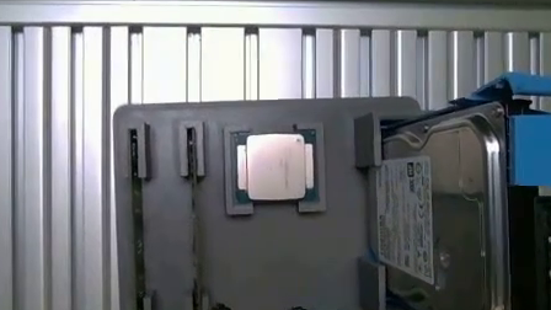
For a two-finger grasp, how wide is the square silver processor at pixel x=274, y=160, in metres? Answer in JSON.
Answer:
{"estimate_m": 0.048}
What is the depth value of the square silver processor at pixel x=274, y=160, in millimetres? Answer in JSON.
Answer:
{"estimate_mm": 309}
